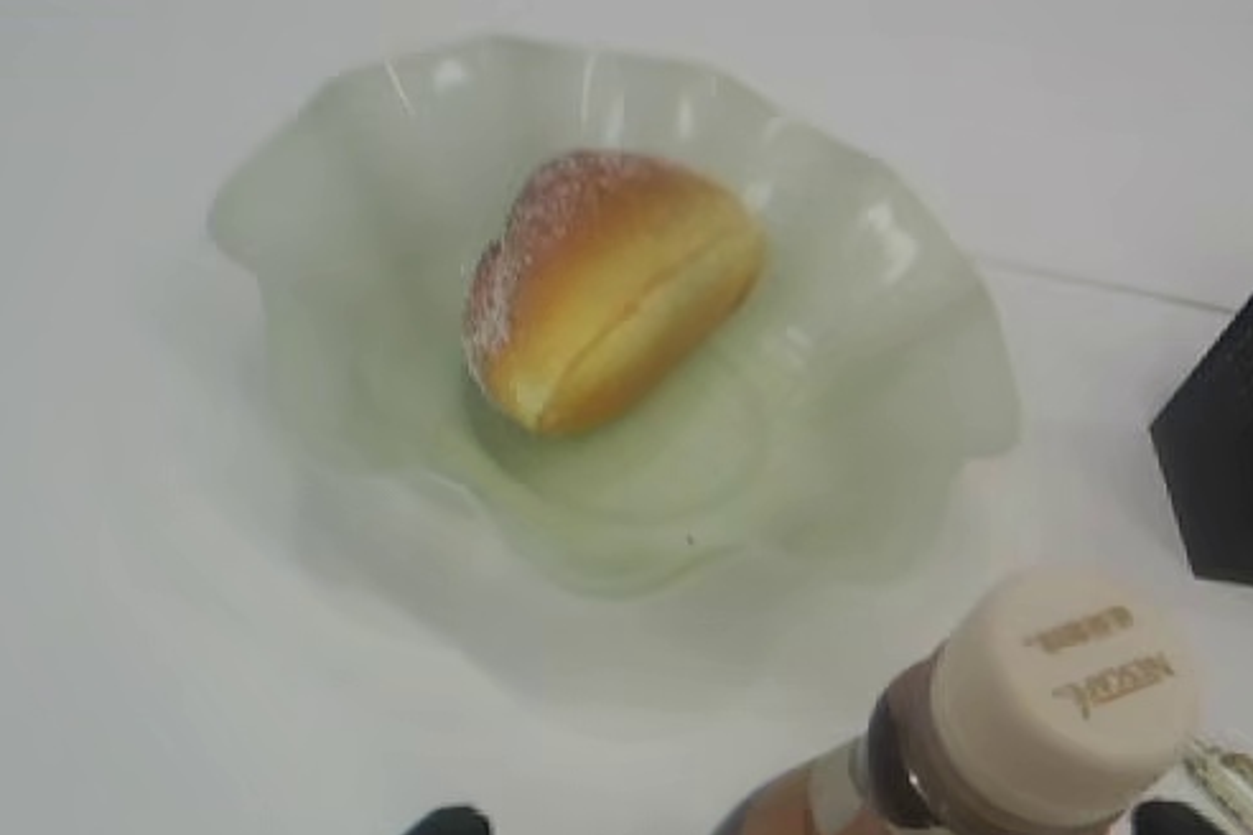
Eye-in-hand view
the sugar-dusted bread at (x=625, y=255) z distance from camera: 33 cm
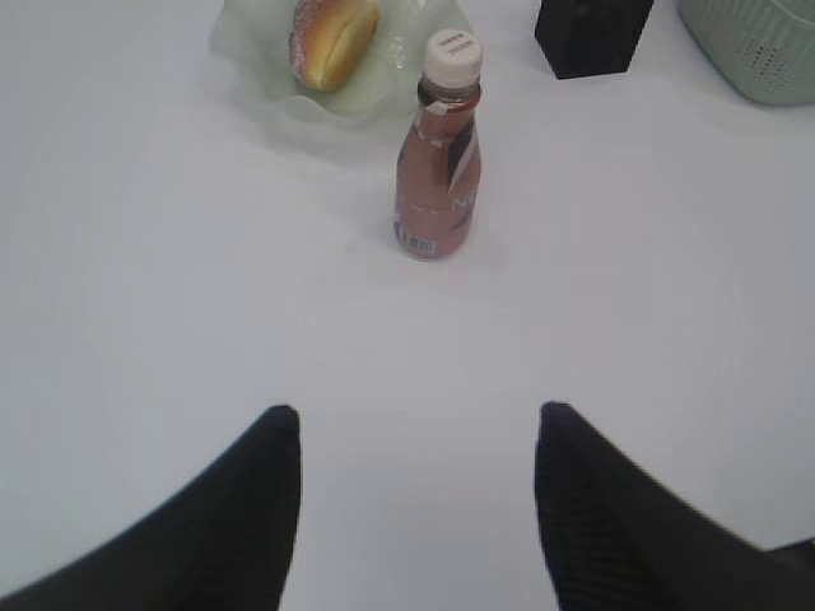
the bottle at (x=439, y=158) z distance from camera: 38 cm
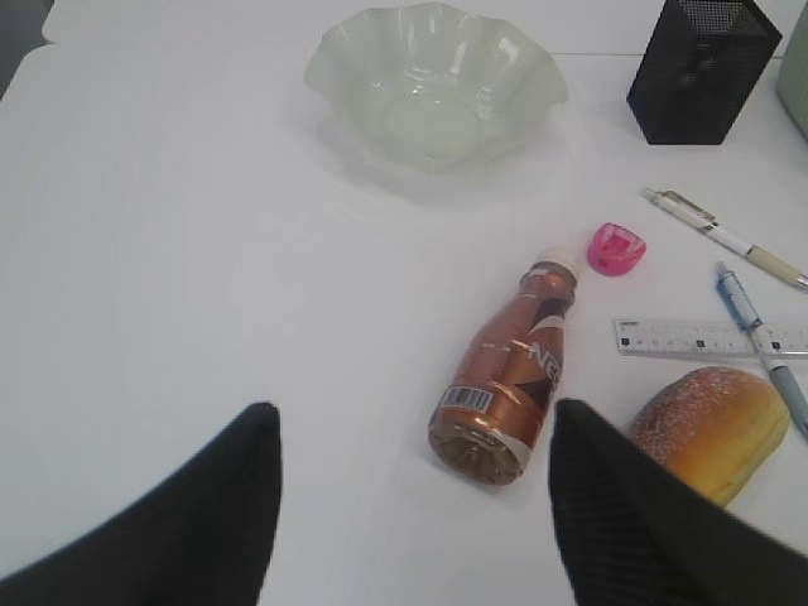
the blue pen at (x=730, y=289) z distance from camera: 46 cm
